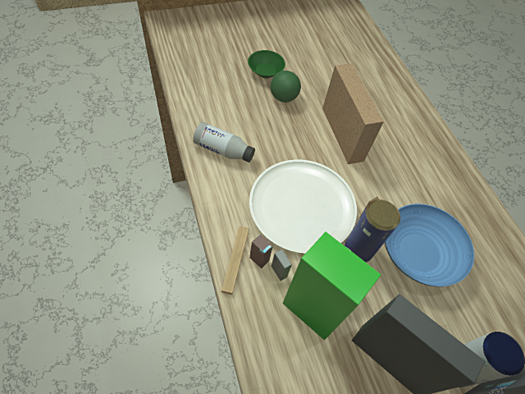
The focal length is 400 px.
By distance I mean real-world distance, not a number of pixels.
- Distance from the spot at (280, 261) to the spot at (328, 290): 14.1 cm
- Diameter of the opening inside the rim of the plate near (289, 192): 19.0 cm
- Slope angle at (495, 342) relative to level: 0 degrees
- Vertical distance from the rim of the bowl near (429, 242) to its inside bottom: 4.1 cm
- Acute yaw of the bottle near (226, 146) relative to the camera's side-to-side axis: 25 degrees
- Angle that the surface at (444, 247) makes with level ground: 34 degrees
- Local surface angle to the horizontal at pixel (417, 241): 0 degrees
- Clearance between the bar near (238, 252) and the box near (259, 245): 1.3 cm
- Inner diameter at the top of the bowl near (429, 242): 15.0 cm
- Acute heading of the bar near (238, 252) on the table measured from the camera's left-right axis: 78 degrees
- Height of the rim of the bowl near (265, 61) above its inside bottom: 2.1 cm
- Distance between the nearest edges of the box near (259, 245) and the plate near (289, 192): 2.3 cm
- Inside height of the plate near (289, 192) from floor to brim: 1.2 cm
